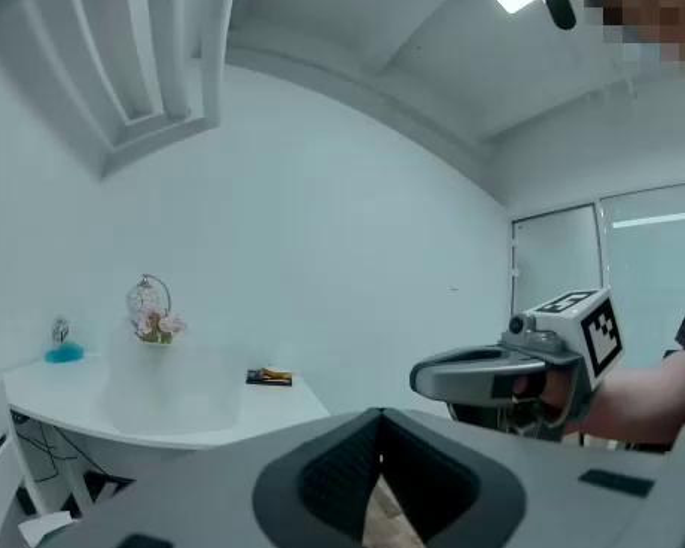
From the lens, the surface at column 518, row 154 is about 2.07 m away.
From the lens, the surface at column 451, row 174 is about 1.80 m away.
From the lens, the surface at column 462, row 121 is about 2.17 m away.
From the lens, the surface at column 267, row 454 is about 0.06 m away.
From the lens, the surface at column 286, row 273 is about 1.17 m away.
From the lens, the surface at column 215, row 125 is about 1.09 m away.
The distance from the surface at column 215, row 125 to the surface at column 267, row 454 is 1.53 m.
